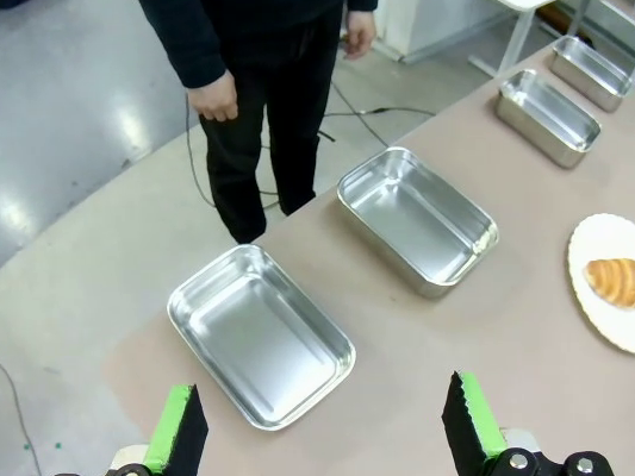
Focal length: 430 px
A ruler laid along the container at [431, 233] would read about 19 cm.
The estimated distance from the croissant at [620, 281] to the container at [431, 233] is 28 cm.
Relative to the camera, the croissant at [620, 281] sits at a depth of 47 cm.
